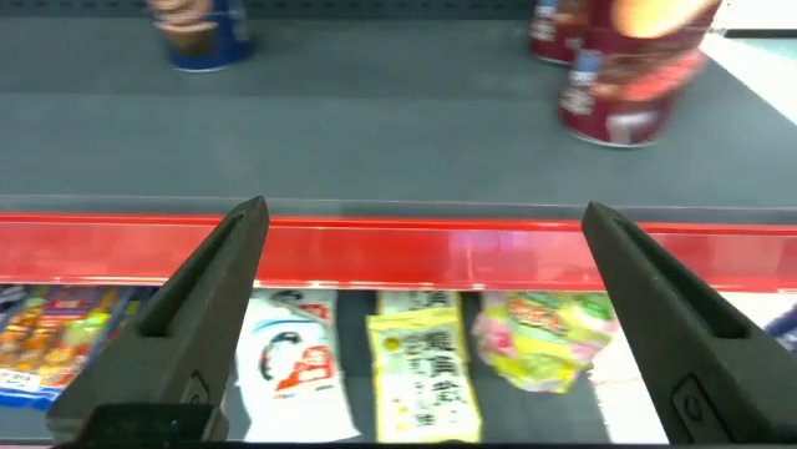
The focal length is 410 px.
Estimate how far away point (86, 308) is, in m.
0.585
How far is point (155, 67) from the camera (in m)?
0.334
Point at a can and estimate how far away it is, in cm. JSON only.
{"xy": [640, 57], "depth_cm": 21.5}
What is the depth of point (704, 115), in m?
0.281
